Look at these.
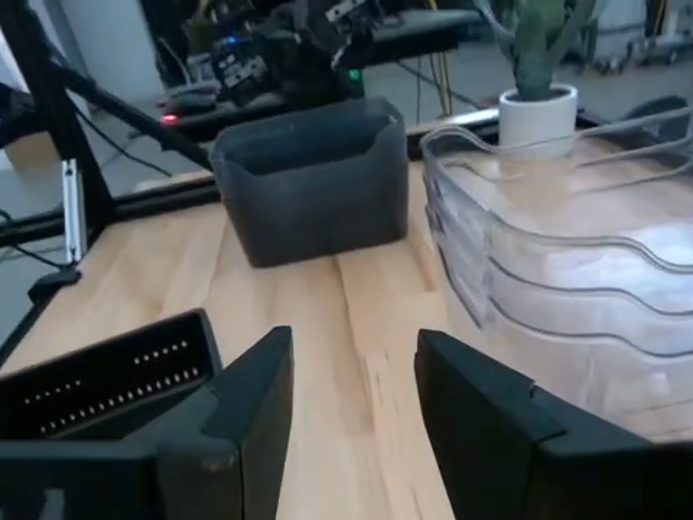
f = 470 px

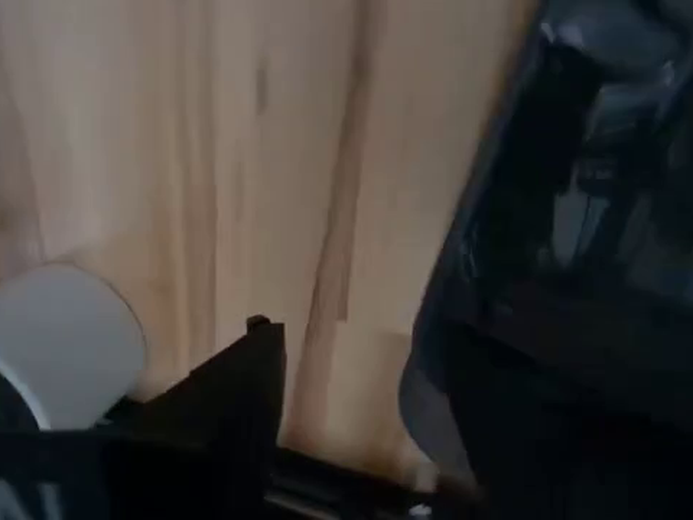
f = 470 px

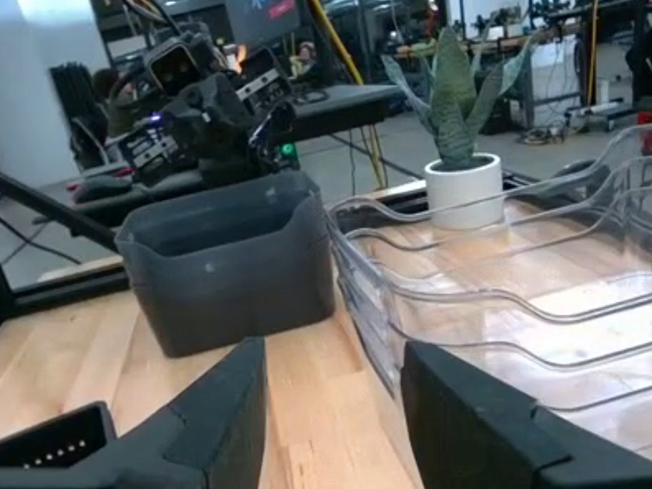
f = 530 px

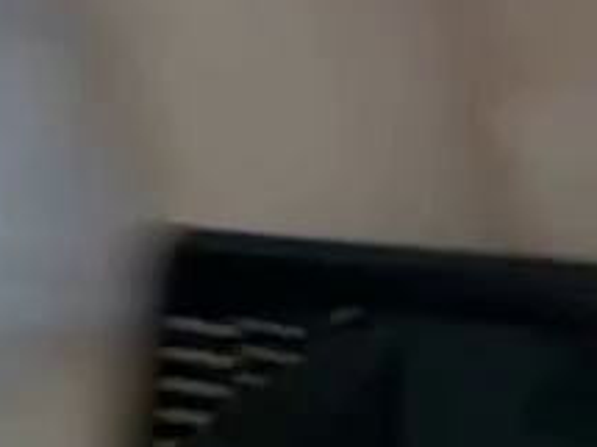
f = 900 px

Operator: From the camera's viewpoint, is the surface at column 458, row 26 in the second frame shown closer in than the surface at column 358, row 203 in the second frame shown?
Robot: yes
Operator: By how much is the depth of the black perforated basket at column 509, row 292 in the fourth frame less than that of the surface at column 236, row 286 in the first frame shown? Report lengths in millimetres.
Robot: 258 millimeters
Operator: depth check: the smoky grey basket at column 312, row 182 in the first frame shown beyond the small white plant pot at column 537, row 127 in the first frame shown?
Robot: no
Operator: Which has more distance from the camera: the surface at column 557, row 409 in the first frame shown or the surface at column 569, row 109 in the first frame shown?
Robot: the surface at column 569, row 109 in the first frame shown
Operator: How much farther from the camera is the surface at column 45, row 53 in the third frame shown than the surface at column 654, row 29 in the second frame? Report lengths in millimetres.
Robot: 4114 millimeters
